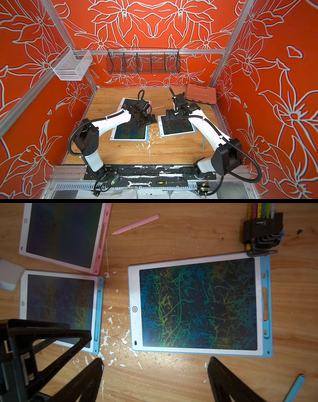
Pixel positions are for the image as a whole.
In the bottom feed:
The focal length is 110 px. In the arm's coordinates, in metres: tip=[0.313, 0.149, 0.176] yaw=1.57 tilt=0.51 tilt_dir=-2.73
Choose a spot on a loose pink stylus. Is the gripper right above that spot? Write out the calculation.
Loose pink stylus: at (136, 224)
Going straight down, the gripper lands at: (171, 325)
Gap right in the image ≈ -0.086 m
Gap up in the image ≈ 0.216 m
Image right, in the arm's axes = (cos(yaw), sin(yaw)) = (cos(1.57), sin(1.57)) = (0.001, 1.000)
Image up, in the arm's axes = (-sin(yaw), cos(yaw)) = (-1.000, 0.001)
Move = gap right * image right + gap up * image up = -0.086 * (0.001, 1.000) + 0.216 * (-1.000, 0.001) = (-0.216, -0.086) m
Target = tip + move = (0.313, 0.149) + (-0.216, -0.086) = (0.097, 0.063) m
Length of the move = sqrt((-0.216)^2 + (-0.086)^2) = 0.232 m
Lined up (within 0.02 m)? 0.232 >= 0.02, so no
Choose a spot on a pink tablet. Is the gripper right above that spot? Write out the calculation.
Pink tablet: at (63, 233)
Going straight down, the gripper lands at: (171, 325)
Gap right in the image ≈ -0.300 m
Gap up in the image ≈ 0.219 m
Image right, in the arm's axes = (cos(yaw), sin(yaw)) = (cos(1.57), sin(1.57)) = (0.001, 1.000)
Image up, in the arm's axes = (-sin(yaw), cos(yaw)) = (-1.000, 0.001)
Move = gap right * image right + gap up * image up = -0.300 * (0.001, 1.000) + 0.219 * (-1.000, 0.001) = (-0.219, -0.300) m
Target = tip + move = (0.313, 0.149) + (-0.219, -0.300) = (0.094, -0.151) m
Length of the move = sqrt((-0.219)^2 + (-0.300)^2) = 0.371 m
Lined up (within 0.02 m)? 0.371 >= 0.02, so no
